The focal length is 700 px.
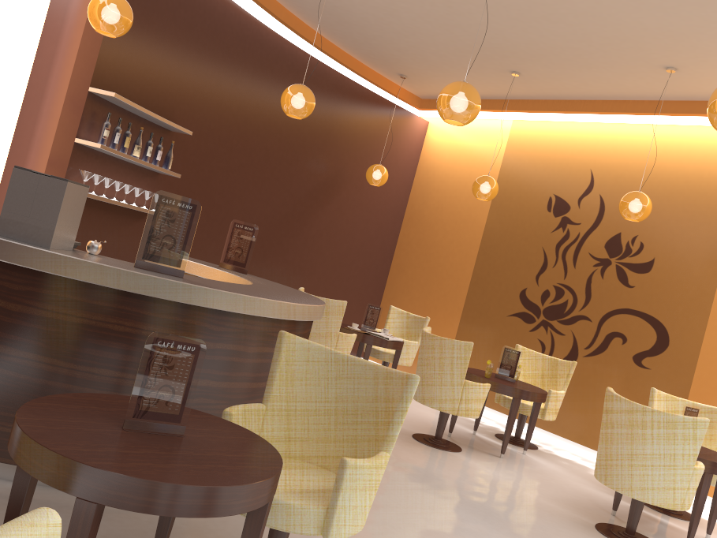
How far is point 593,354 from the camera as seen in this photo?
8022 millimetres

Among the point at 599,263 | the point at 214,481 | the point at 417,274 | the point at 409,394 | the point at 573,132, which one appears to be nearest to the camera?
the point at 214,481

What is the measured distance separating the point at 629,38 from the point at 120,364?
519 cm

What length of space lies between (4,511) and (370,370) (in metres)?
1.67

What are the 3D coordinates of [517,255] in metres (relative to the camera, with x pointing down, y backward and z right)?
(-0.17, -8.99, 2.06)

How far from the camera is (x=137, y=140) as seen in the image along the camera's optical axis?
256 inches

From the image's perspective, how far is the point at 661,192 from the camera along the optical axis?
781 centimetres

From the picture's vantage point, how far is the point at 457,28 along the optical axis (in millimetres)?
7073

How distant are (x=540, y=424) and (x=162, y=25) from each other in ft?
19.8

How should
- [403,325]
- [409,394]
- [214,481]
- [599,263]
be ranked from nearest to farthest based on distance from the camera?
1. [214,481]
2. [409,394]
3. [599,263]
4. [403,325]

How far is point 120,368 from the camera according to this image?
340 cm

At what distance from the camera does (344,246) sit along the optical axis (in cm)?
983

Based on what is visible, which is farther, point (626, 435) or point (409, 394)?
point (626, 435)

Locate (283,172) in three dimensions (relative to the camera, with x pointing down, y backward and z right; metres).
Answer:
(-1.21, -8.76, -0.94)

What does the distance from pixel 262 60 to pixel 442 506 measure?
5.50 meters

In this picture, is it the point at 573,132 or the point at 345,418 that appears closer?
the point at 345,418

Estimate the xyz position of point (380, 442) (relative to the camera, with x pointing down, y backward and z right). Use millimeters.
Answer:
(742, -2992, 94)

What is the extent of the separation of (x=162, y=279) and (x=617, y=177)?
638 centimetres

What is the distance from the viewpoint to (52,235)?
10.9 ft

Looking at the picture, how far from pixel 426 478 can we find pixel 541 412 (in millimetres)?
2549

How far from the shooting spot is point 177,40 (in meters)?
6.87

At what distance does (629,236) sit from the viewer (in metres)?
7.98

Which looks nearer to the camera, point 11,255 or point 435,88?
point 11,255
